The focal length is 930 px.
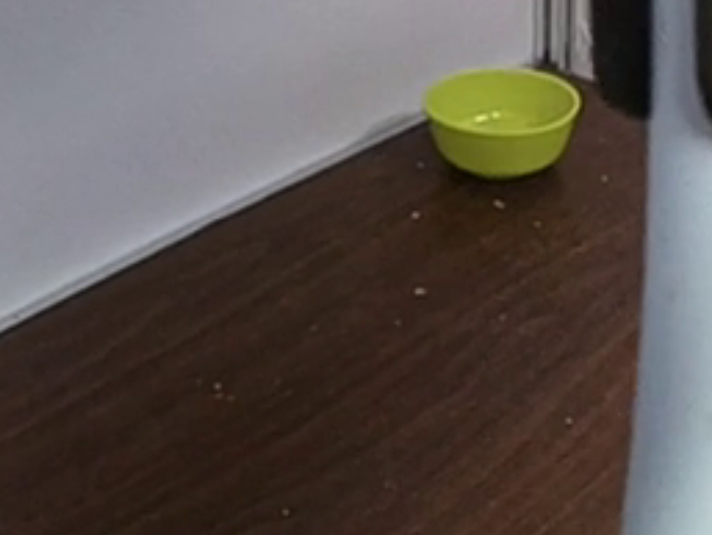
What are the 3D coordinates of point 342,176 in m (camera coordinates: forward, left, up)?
(0.686, 0.010, 0.067)

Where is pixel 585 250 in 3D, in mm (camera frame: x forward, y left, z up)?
(584, -147, 11)

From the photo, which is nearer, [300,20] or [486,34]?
[300,20]

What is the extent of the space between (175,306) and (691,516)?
0.503 m

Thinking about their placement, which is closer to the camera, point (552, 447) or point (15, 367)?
point (552, 447)

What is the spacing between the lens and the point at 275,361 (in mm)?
516

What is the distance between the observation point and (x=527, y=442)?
1.477 feet

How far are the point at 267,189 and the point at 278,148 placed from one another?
37 millimetres

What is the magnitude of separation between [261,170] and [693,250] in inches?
24.39

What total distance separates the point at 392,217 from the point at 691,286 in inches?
21.78

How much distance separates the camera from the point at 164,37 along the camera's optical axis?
1.943 feet

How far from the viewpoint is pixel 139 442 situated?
1.538 feet

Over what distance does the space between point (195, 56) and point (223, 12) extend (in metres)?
0.036

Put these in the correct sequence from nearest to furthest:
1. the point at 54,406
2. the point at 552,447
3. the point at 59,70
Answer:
1. the point at 552,447
2. the point at 54,406
3. the point at 59,70

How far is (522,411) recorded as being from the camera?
468mm

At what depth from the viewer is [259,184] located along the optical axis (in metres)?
0.683

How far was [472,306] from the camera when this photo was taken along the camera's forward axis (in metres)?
0.546

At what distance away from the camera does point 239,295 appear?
0.568 m

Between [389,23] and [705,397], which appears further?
[389,23]

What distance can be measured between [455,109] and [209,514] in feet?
1.249

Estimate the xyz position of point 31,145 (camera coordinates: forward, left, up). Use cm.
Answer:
(55.4, 20.1, 7.7)

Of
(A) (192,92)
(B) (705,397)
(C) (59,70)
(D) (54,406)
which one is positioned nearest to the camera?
(B) (705,397)

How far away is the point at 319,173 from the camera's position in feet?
2.257
